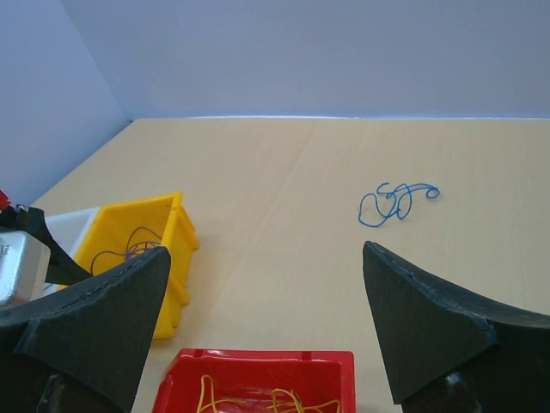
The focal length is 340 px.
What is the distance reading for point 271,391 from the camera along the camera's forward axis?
0.276m

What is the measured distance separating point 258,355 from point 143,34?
27.76 inches

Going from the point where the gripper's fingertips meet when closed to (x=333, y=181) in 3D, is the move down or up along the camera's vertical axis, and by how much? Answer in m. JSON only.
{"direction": "up", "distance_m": 0.060}

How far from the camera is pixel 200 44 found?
0.673 metres

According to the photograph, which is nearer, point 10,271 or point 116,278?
point 116,278

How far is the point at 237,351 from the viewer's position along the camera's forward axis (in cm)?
27.3

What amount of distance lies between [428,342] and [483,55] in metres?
0.562

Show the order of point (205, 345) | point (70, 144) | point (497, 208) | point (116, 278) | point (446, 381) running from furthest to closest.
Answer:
point (70, 144) → point (497, 208) → point (205, 345) → point (116, 278) → point (446, 381)

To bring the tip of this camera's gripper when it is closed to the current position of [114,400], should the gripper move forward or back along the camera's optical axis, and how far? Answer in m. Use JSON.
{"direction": "back", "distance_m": 0.050}

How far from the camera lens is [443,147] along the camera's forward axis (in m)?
0.523

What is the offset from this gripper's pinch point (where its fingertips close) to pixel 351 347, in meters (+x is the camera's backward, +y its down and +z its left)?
(-0.181, 0.116, -0.079)

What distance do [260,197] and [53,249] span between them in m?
0.303

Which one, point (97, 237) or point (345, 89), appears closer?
point (97, 237)

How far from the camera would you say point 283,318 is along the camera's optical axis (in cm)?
36.9

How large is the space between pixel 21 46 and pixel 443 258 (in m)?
0.848

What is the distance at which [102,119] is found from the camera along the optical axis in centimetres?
84.7

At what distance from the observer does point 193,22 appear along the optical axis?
2.118 feet

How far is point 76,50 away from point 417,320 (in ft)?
3.044

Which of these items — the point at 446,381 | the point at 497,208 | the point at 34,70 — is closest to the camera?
the point at 446,381

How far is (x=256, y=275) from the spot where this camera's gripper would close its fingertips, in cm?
27.9

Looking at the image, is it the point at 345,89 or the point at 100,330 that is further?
the point at 345,89

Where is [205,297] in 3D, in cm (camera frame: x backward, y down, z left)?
(-41.2, 10.7, 8.6)

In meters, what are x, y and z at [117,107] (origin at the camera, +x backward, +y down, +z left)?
(-0.882, -0.266, 0.417)

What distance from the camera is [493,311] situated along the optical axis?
0.243 ft

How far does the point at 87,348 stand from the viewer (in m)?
0.085

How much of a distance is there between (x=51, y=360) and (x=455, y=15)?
59.8cm

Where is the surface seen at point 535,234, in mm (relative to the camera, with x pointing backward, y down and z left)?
(-377, 29, -292)
